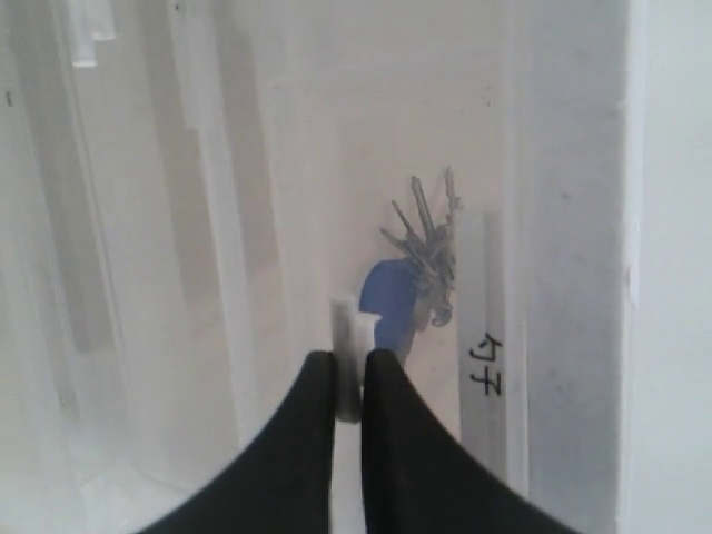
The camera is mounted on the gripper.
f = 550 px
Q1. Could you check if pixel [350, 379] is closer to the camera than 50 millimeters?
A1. No.

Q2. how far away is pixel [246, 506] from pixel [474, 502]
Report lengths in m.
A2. ~0.027 meters.

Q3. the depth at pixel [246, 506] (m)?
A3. ~0.063 meters.

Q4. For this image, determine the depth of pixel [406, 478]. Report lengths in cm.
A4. ~7.2 centimeters.

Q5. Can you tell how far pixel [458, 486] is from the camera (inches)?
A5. ~2.8 inches.

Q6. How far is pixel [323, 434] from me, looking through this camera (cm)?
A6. ~8.5 centimeters.

